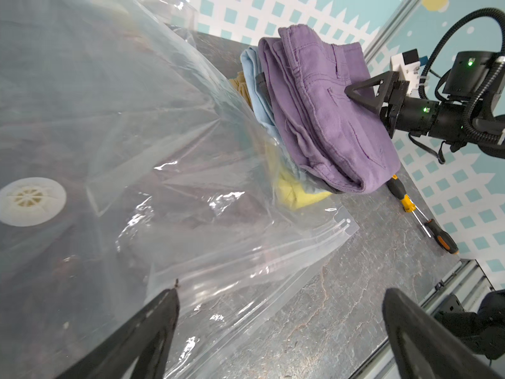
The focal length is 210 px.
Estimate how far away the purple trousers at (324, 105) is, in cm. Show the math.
Actual span ≈ 23.9 cm
Opposite edges: (297, 25), (354, 192)
Span in pixels = √((354 − 297)² + (192 − 25)²) = 176 px
Distance from the camera = focal length × actual span ÷ span in pixels = 210 × 23.9 ÷ 176 = 28.5 cm
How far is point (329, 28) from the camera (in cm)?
67.8
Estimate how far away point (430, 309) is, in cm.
44.5
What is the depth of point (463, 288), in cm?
52.7
